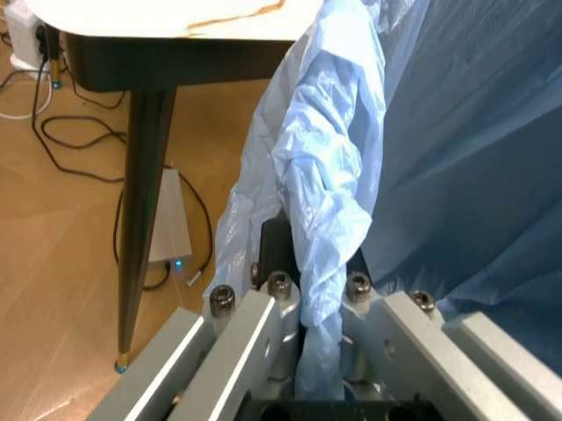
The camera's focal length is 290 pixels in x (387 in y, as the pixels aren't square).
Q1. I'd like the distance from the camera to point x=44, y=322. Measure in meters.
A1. Around 0.710 m.

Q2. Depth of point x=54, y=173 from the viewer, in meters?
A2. Estimated at 0.855 m.

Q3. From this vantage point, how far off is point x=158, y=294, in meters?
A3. It's about 0.842 m away.

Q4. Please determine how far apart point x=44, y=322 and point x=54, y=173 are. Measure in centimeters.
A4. Close to 34.1 cm.

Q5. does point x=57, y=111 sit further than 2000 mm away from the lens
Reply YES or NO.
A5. NO

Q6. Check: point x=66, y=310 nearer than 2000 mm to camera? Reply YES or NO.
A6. YES

